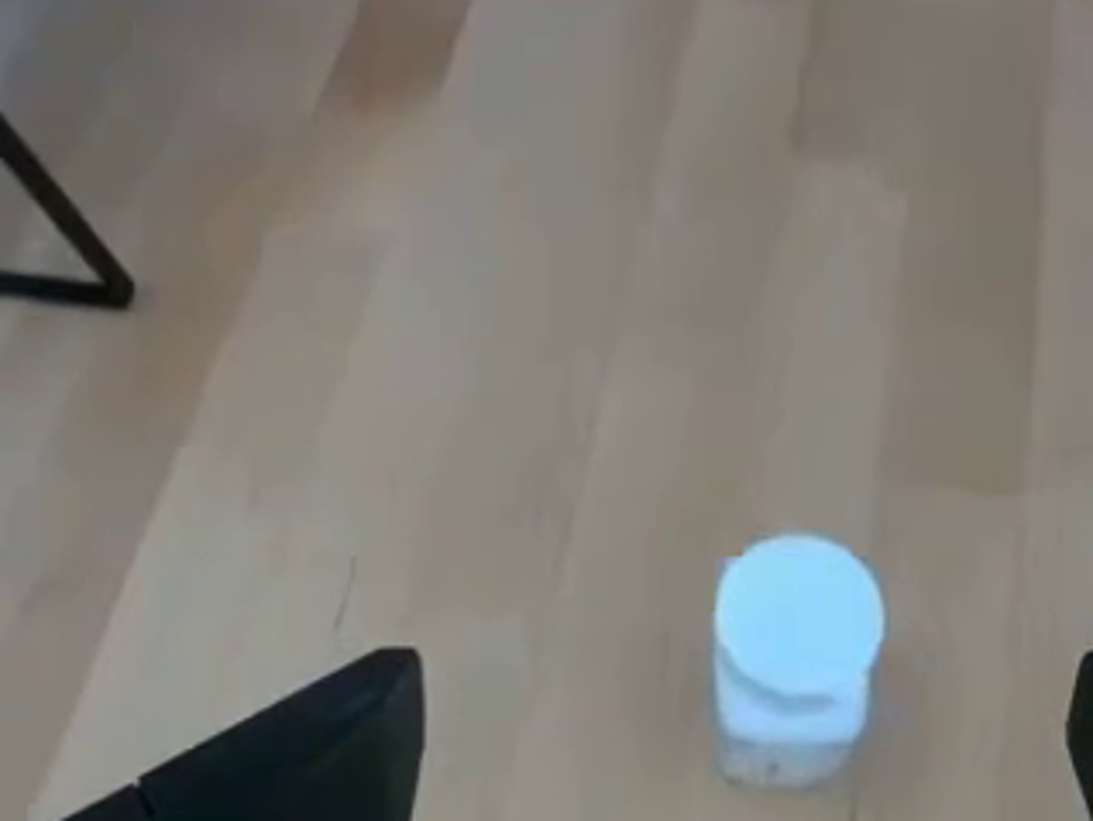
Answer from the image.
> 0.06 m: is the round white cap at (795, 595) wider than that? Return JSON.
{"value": false}
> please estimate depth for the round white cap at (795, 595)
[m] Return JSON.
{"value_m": 0.259}
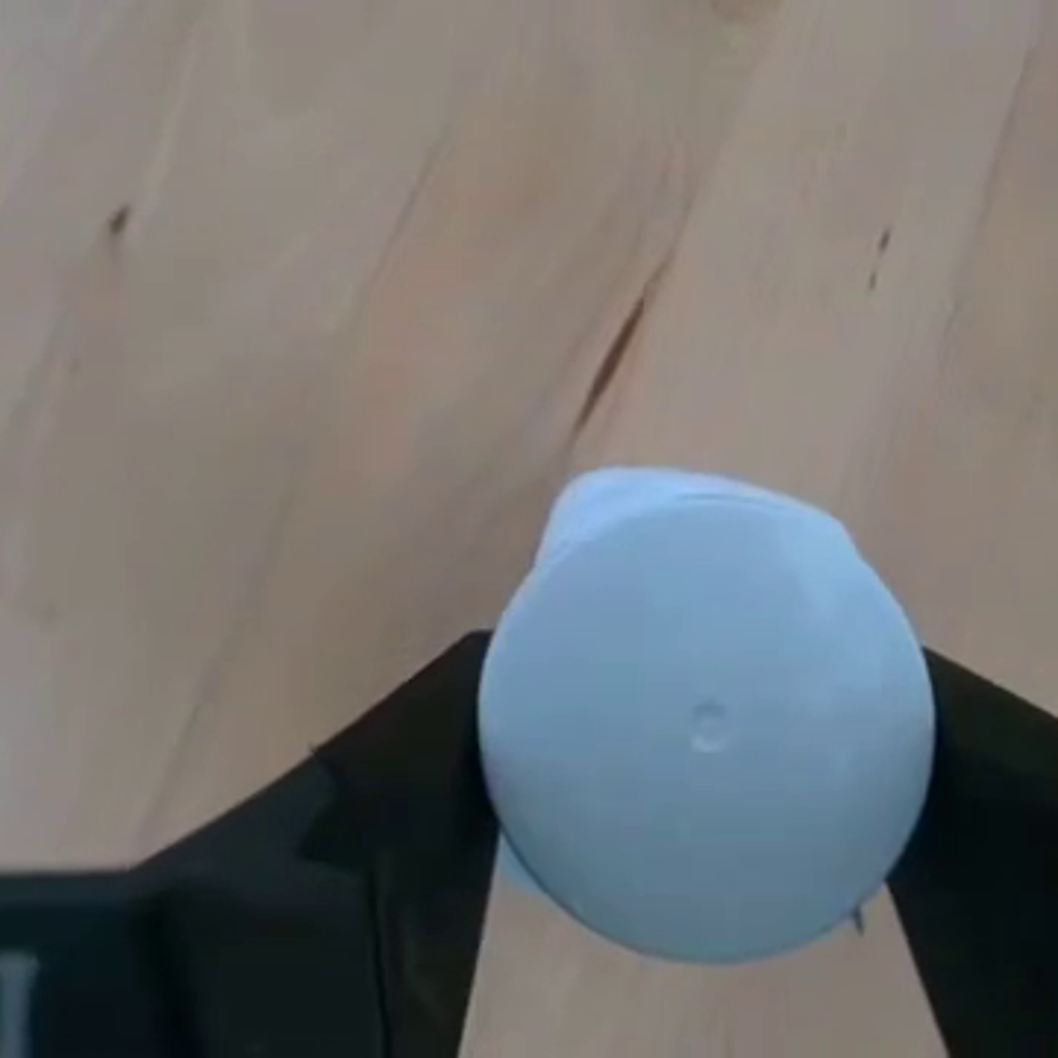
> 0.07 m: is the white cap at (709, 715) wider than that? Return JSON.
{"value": false}
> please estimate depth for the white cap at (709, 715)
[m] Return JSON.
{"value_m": 0.080}
